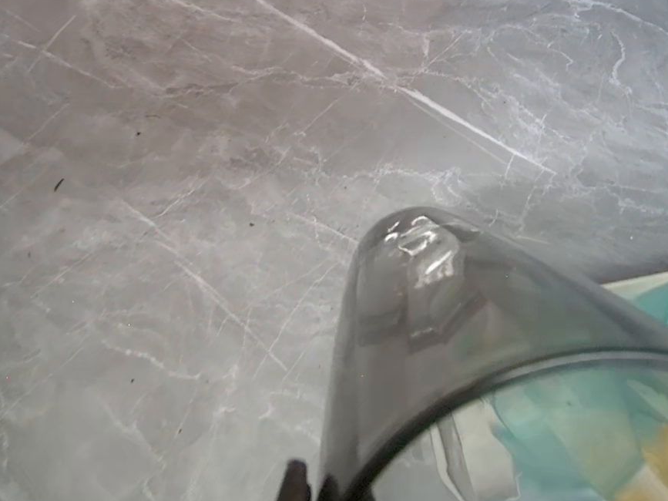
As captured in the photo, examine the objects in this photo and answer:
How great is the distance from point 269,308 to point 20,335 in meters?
0.203

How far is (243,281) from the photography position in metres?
0.401

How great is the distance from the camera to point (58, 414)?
404 mm

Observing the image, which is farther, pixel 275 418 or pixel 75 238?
pixel 75 238

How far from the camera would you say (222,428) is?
0.387 meters

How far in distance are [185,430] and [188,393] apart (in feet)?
0.078

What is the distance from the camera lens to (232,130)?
0.420 meters

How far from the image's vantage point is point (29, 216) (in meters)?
0.431

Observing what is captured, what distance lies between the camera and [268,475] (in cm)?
37.9

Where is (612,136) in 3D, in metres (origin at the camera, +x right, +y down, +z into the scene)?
(0.206, -0.080, 0.381)

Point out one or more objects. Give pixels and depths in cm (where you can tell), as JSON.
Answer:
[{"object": "grey glass", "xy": [525, 384]}, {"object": "table", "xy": [165, 145], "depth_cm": 42.6}, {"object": "smoke-grey tumbler", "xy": [485, 353]}]

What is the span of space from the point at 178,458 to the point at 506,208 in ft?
0.961

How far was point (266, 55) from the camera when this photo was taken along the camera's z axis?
0.426 meters

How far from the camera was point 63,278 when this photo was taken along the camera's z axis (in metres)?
0.420

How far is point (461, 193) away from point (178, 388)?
0.252m

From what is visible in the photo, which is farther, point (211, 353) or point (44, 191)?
point (44, 191)

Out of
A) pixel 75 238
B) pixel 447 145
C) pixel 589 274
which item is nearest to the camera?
pixel 589 274

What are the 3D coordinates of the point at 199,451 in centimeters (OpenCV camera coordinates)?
(-9.7, 13.3, 38.7)
